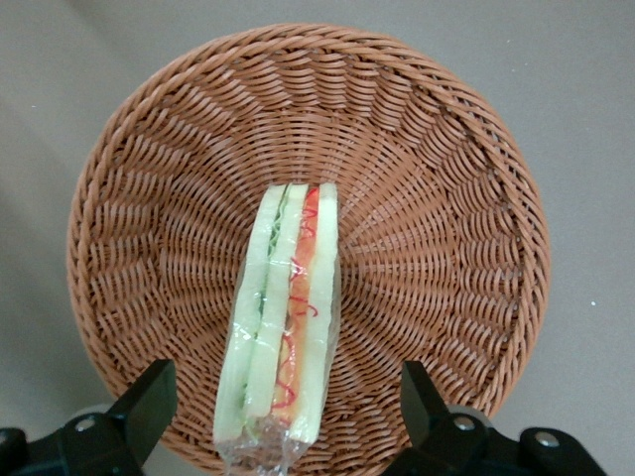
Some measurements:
how far forward along the approach axis is the triangular white-bread sandwich at pixel (284, 328) relative to the finger tips
Answer in cm.
Answer: Approximately 2.8 centimeters
Project the fingertip-to-round reddish-brown wicker basket at pixel (446, 197) vector onto the approach axis: how long is it? Answer in cm.
Answer: Approximately 11.3 centimeters
How far apart sideways are the gripper tips and the round reddish-brown wicker basket at pixel (446, 197), and in what direction? Answer in cm.
Answer: Right 10.0 centimeters
Gripper frame: the triangular white-bread sandwich at pixel (284, 328)'s up/down offset from the tool axis? Answer in cm.
Answer: Up 0.6 centimeters
